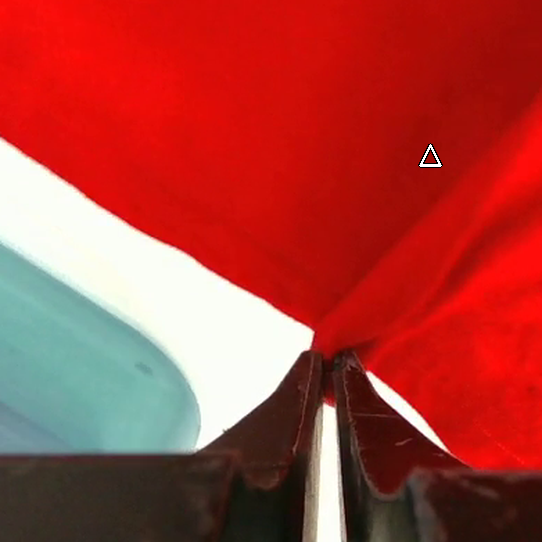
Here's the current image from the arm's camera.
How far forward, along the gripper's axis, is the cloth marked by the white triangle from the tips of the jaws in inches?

0.8 in

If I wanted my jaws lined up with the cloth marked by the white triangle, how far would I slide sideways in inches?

0.9 in right

